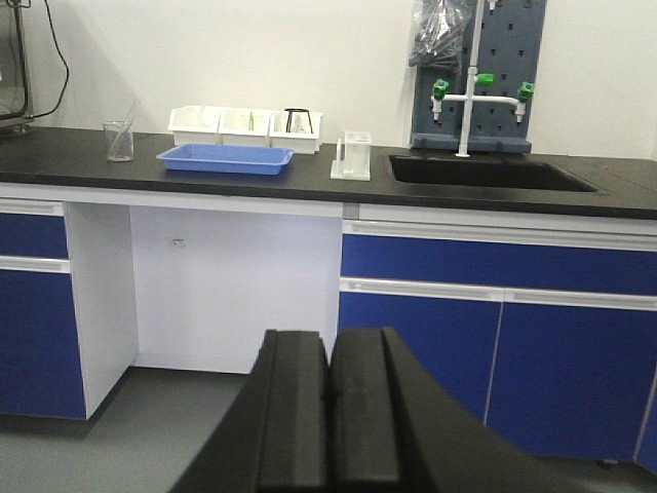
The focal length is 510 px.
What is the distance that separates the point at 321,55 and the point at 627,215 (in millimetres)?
1088

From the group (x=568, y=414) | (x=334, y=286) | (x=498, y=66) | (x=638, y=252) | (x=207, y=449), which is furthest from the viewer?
(x=498, y=66)

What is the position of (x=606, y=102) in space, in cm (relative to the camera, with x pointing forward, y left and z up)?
(173.7, -94.8, 44.1)

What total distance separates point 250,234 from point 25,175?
0.625 m

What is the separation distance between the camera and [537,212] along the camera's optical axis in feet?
3.683

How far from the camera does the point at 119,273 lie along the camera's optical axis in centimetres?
153.4

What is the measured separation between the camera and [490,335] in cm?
123.3

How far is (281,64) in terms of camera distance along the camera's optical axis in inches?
69.62

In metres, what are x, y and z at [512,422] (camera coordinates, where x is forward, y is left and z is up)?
(1.294, -0.470, -0.484)

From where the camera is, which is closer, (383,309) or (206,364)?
(383,309)

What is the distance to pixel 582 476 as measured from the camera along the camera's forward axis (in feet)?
4.434

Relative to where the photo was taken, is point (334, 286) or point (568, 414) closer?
point (568, 414)

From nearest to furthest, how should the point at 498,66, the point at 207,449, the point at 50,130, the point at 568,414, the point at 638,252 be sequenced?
1. the point at 207,449
2. the point at 638,252
3. the point at 568,414
4. the point at 498,66
5. the point at 50,130

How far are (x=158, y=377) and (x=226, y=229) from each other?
579 mm

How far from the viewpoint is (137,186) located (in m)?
1.163

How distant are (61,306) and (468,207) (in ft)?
3.376

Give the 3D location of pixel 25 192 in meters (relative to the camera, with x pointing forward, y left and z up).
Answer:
(1.193, 0.704, 0.092)

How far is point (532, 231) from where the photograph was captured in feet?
3.784

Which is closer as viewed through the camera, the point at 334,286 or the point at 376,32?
the point at 334,286

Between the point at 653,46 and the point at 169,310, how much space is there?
1807 millimetres

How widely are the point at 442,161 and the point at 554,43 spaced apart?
567 mm

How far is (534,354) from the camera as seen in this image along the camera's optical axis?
1.238 meters

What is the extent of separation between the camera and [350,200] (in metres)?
1.143
